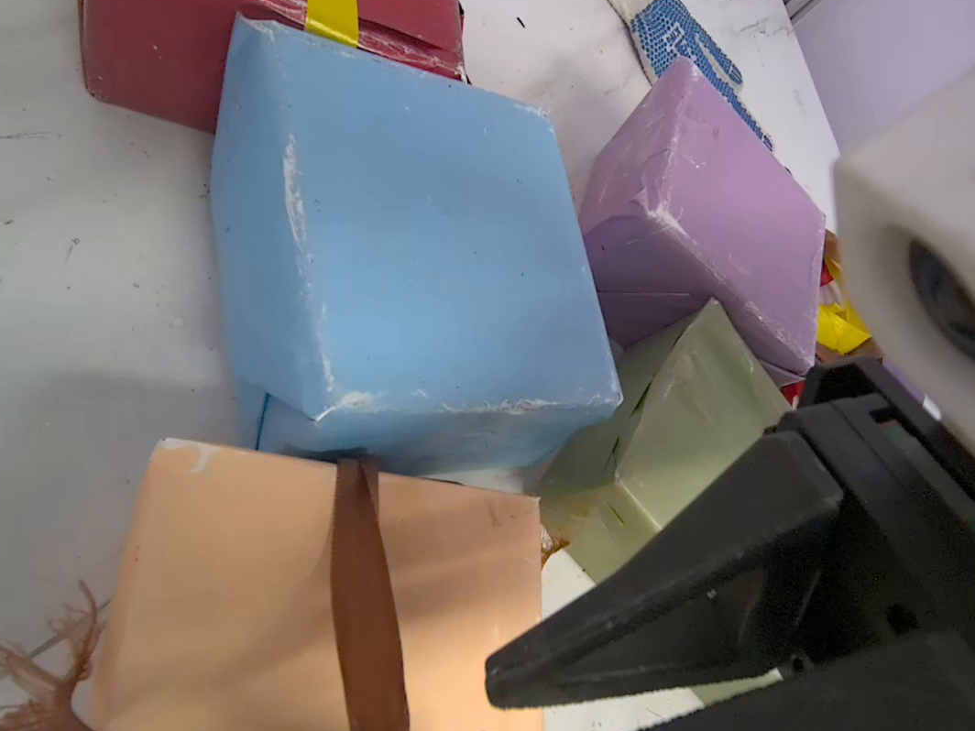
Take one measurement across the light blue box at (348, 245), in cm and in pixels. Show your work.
True size ≈ 14.0 cm
Opposite edges: (218, 259), (577, 222)
Apparent size = √((577 - 218)² + (259 - 222)²) = 361 px
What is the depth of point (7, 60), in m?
0.23
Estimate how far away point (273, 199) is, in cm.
19.6
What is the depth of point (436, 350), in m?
0.20
